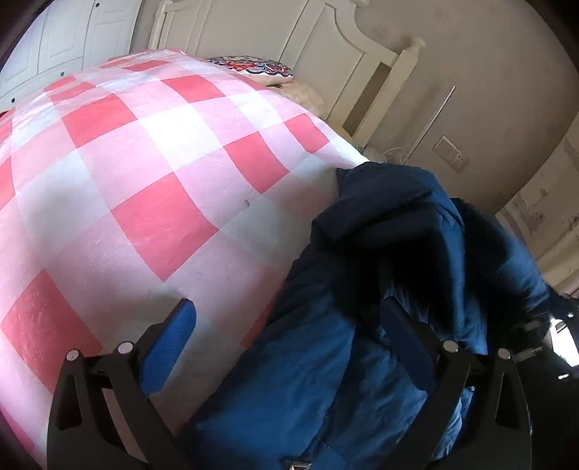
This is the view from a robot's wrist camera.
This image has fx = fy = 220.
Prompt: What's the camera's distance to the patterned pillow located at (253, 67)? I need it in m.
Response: 0.569 m.

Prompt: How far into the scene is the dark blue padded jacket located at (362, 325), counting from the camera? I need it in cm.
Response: 12.9 cm.

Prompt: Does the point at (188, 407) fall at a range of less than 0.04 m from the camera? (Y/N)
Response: N.

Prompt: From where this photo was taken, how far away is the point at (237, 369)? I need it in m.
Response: 0.095 m.

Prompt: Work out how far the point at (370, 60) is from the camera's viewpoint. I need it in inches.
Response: 25.3 in.

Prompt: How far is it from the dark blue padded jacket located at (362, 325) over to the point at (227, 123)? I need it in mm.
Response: 206 mm.

